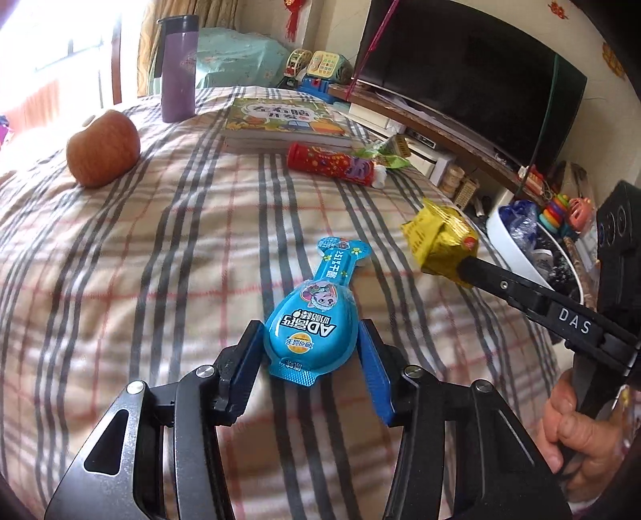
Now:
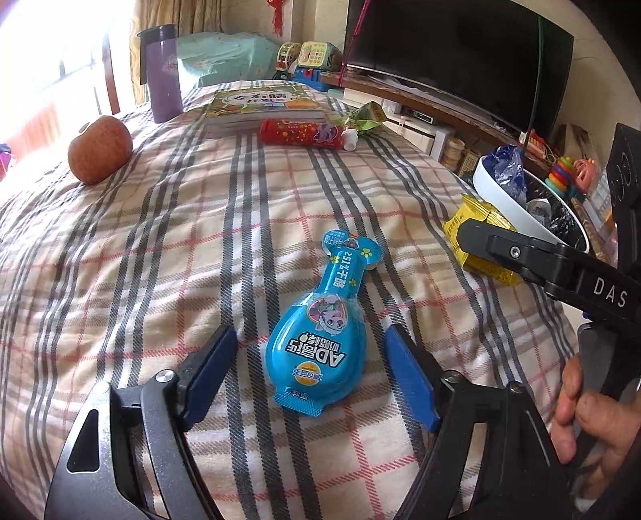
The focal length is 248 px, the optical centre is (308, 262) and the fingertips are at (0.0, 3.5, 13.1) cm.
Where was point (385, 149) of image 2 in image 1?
[411, 191]
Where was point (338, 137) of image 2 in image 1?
[370, 174]
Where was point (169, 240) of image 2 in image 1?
[195, 287]
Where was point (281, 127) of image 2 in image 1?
[311, 155]
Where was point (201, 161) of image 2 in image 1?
[221, 182]
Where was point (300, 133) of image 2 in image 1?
[331, 164]
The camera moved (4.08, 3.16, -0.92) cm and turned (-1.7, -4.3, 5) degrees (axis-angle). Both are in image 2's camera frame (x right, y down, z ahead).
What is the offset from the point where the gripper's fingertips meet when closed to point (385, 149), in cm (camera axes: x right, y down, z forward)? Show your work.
Match in image 1: (411, 191)
Lens distortion: noticeable, but triangulation still works here
With the camera's turn undone = (411, 191) rotated by (1.7, 4.3, -5) degrees = (427, 170)
Shift in x = 427 - 385 = 42 px
Pixels from centre = 427 - 308 = 119 px
Depth = (focal length · move right - pixels from centre · move ahead) / shift = (248 · 4.08 - 119 · (-0.92)) / 42 = (1011.84 - (-109.48)) / 42 = 1121.32 / 42 = 26.7 cm
Right of the camera ≈ 9.4 cm
Down from the camera ≈ -13.7 cm
From the fingertips = (right, down, depth) - fingertips = (9.4, -13.7, 26.7) - (0.0, 3.5, 13.1) = (9.4, -17.2, 13.6) cm
Between the fingers? no
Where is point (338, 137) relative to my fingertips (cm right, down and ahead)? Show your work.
Match in image 1: (370, 174)
Lens distortion: noticeable, but triangulation still works here
With the camera's turn undone = (370, 174) rotated by (1.7, 4.3, -5) degrees = (382, 158)
Shift in x = 382 - 338 = 44 px
Pixels from centre = 382 - 308 = 74 px
Depth = (focal length · move right - pixels from centre · move ahead) / shift = (248 · 4.08 - 74 · (-0.92)) / 44 = (1011.84 - (-68.08)) / 44 = 1079.92 / 44 = 24.5 cm
Right of the camera ≈ 3.3 cm
Down from the camera ≈ -13.8 cm
From the fingertips = (right, down, depth) - fingertips = (3.3, -13.8, 24.5) - (0.0, 3.5, 13.1) = (3.3, -17.3, 11.4) cm
Between the fingers? no
